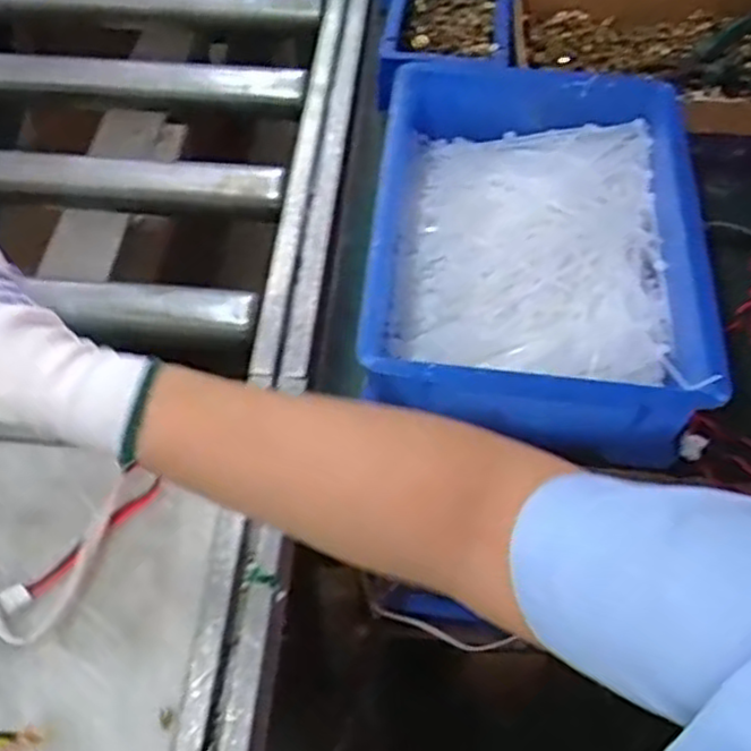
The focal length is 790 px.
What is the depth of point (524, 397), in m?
0.52
